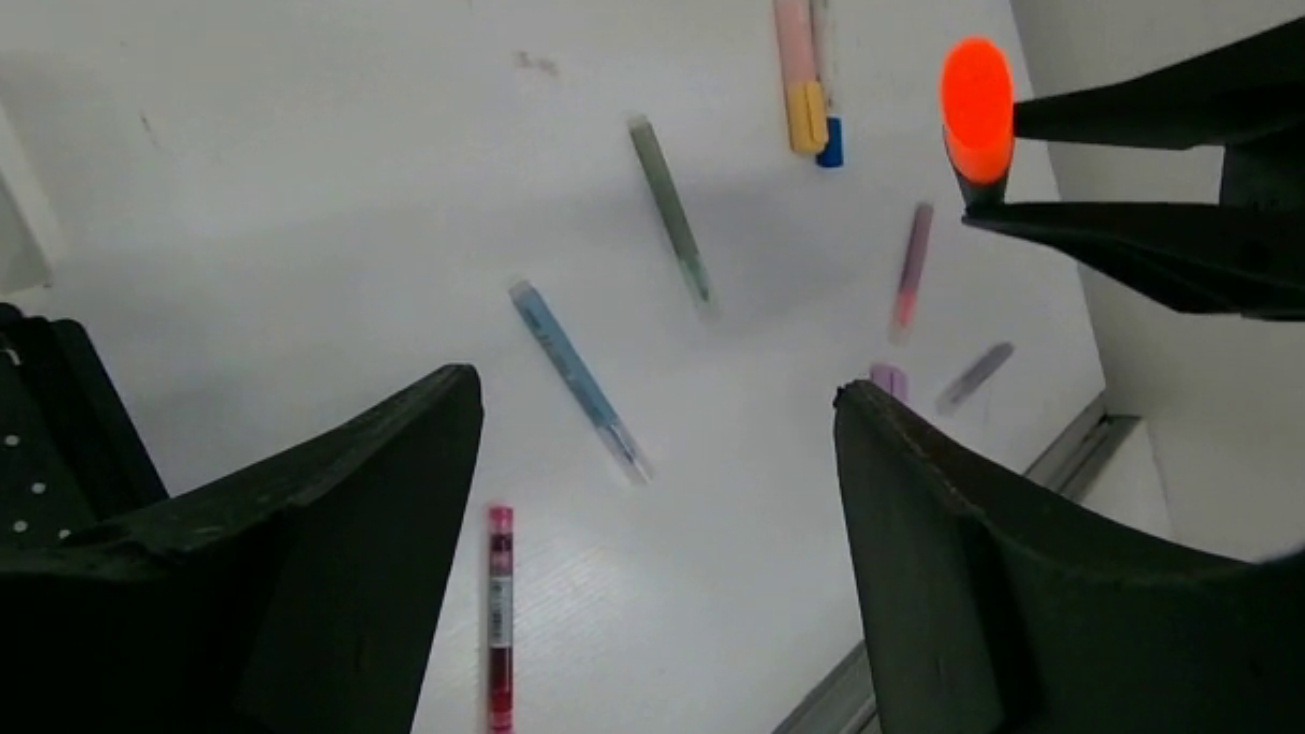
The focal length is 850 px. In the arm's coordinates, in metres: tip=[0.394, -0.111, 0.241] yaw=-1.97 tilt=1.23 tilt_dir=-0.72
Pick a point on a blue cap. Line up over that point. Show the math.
Blue cap: at (831, 157)
Spot straight below the gripper: (275, 436)
Gap right in the image ≈ 0.321 m
Gap up in the image ≈ 0.196 m
Image right, in the arm's axes = (cos(yaw), sin(yaw)) = (cos(-1.97), sin(-1.97)) = (-0.389, -0.921)
Image up, in the arm's axes = (-sin(yaw), cos(yaw)) = (0.921, -0.389)
Move = gap right * image right + gap up * image up = 0.321 * (-0.389, -0.921) + 0.196 * (0.921, -0.389) = (0.056, -0.372) m
New position = tip + move = (0.394, -0.111) + (0.056, -0.372) = (0.450, -0.483) m
Distance to move = sqrt(0.056^2 + (-0.372)^2) = 0.376 m
Already lined up (within 0.02 m)? 0.376 >= 0.02, so no
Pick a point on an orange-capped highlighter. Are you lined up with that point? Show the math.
Orange-capped highlighter: at (803, 89)
Spot straight below the gripper: (275, 436)
Gap right in the image ≈ 0.287 m
Gap up in the image ≈ 0.232 m
Image right, in the arm's axes = (cos(yaw), sin(yaw)) = (cos(-1.97), sin(-1.97)) = (-0.389, -0.921)
Image up, in the arm's axes = (-sin(yaw), cos(yaw)) = (0.921, -0.389)
Move = gap right * image right + gap up * image up = 0.287 * (-0.389, -0.921) + 0.232 * (0.921, -0.389) = (0.102, -0.355) m
New position = tip + move = (0.394, -0.111) + (0.102, -0.355) = (0.496, -0.466) m
Distance to move = sqrt(0.102^2 + (-0.355)^2) = 0.369 m
Lined up (within 0.02 m)? 0.369 >= 0.02, so no
